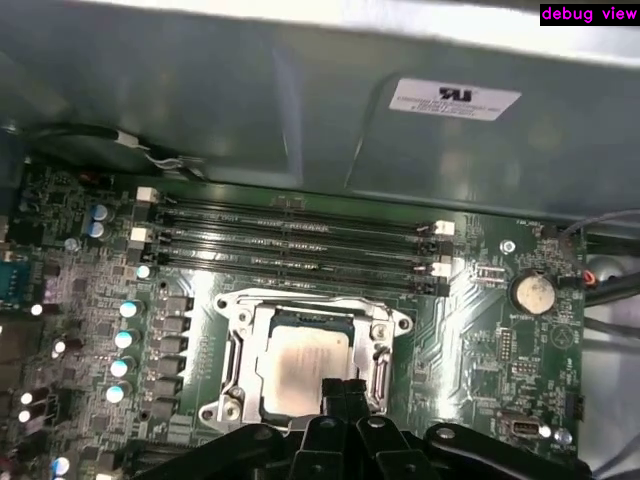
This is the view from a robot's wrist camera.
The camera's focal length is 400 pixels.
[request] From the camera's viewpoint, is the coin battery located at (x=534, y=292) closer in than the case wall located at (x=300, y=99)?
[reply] No.
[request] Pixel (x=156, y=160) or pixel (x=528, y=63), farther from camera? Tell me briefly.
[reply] Probably pixel (x=156, y=160).
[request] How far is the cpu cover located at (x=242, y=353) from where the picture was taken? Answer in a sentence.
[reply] It's about 7.8 inches away.
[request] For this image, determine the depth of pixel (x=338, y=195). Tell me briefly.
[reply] Roughly 8.3 inches.
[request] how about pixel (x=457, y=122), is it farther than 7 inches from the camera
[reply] No.
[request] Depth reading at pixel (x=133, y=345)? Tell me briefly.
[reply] 7.9 inches.
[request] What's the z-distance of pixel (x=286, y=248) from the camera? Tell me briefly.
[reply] Looks like 8.1 inches.
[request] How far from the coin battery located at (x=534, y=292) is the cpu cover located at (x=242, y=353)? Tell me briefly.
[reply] Around 6.0 inches, point to point.
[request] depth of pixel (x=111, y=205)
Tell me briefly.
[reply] Estimated at 8.2 inches.
